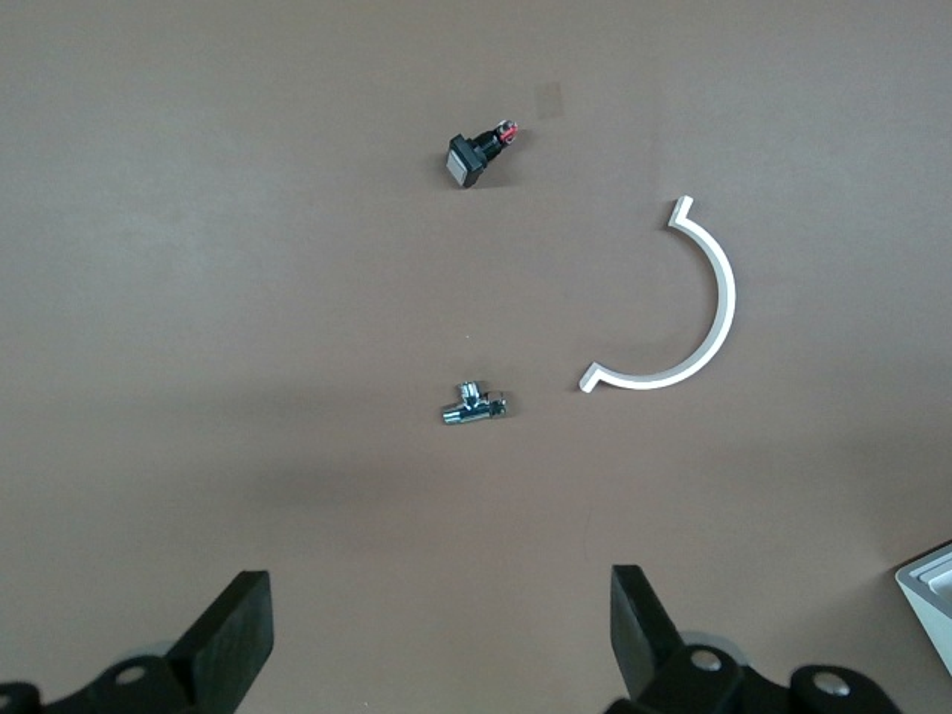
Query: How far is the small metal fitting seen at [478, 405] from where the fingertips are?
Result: 37.5 centimeters
